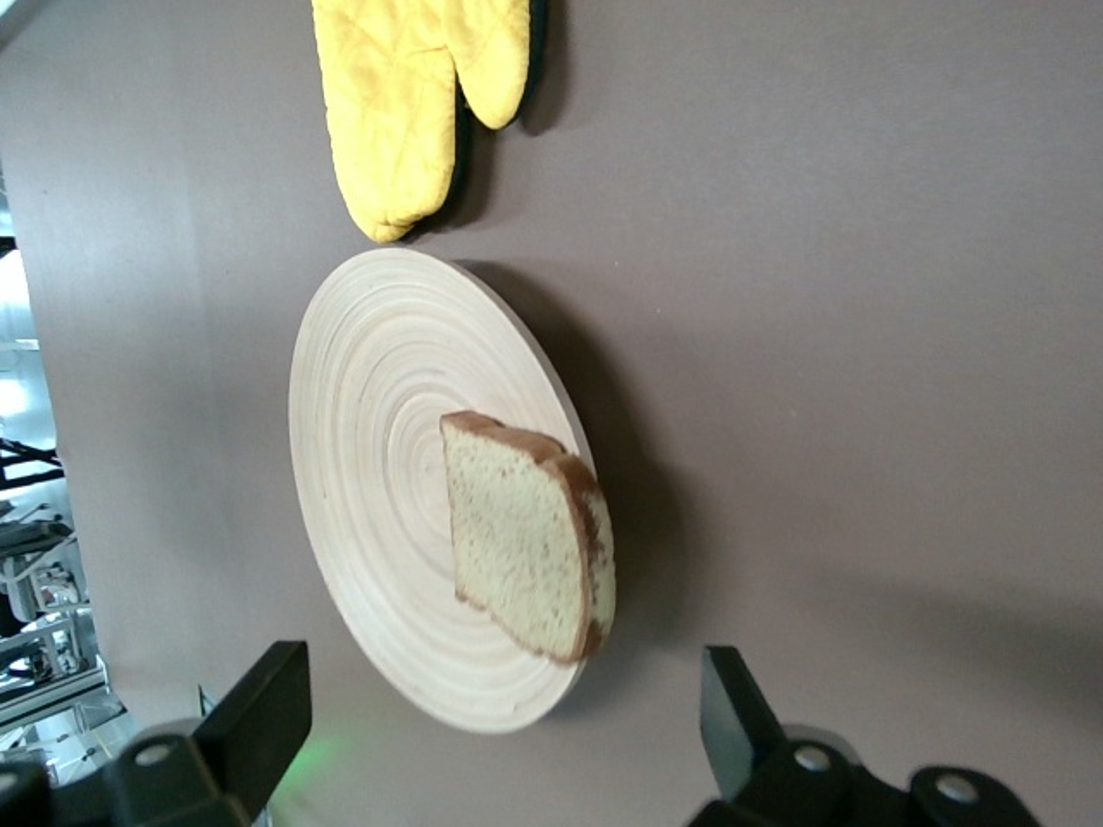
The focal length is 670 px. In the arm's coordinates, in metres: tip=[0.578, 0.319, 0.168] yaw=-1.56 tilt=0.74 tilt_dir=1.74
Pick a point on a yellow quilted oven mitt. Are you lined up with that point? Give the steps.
Yellow quilted oven mitt: at (392, 55)
Spot straight below the gripper: (793, 486)
Offset right in the picture ≈ -0.223 m
Offset up in the picture ≈ 0.207 m
Picture right, in the arm's axes = (cos(yaw), sin(yaw)) = (cos(-1.56), sin(-1.56)) = (0.011, -1.000)
Picture up, in the arm's axes = (-sin(yaw), cos(yaw)) = (1.000, 0.011)
Move = offset right * picture right + offset up * picture up = -0.223 * (0.011, -1.000) + 0.207 * (1.000, 0.011) = (0.205, 0.225) m
Goal = tip + move = (0.578, 0.319) + (0.205, 0.225) = (0.783, 0.544) m
Length of the move = sqrt(0.205^2 + 0.225^2) = 0.304 m
Lined up (within 0.02 m)? 0.304 >= 0.02, so no
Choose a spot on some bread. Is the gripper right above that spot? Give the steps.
Bread: at (529, 512)
Spot straight below the gripper: (793, 486)
Offset right in the picture ≈ -0.103 m
Offset up in the picture ≈ -0.020 m
Picture right, in the arm's axes = (cos(yaw), sin(yaw)) = (cos(-1.56), sin(-1.56)) = (0.011, -1.000)
Picture up, in the arm's axes = (-sin(yaw), cos(yaw)) = (1.000, 0.011)
Move = offset right * picture right + offset up * picture up = -0.103 * (0.011, -1.000) + (-0.020) * (1.000, 0.011) = (-0.021, 0.103) m
Goal = tip + move = (0.578, 0.319) + (-0.021, 0.103) = (0.557, 0.422) m
Length of the move = sqrt((-0.021)^2 + 0.103^2) = 0.105 m
Lined up (within 0.02 m)? 0.105 >= 0.02, so no
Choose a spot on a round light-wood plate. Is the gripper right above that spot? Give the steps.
Round light-wood plate: at (407, 343)
Spot straight below the gripper: (793, 486)
Offset right in the picture ≈ -0.243 m
Offset up in the picture ≈ 0.048 m
Picture right, in the arm's axes = (cos(yaw), sin(yaw)) = (cos(-1.56), sin(-1.56)) = (0.011, -1.000)
Picture up, in the arm's axes = (-sin(yaw), cos(yaw)) = (1.000, 0.011)
Move = offset right * picture right + offset up * picture up = -0.243 * (0.011, -1.000) + 0.048 * (1.000, 0.011) = (0.045, 0.244) m
Goal = tip + move = (0.578, 0.319) + (0.045, 0.244) = (0.623, 0.563) m
Length of the move = sqrt(0.045^2 + 0.244^2) = 0.248 m
Lined up (within 0.02 m)? 0.248 >= 0.02, so no
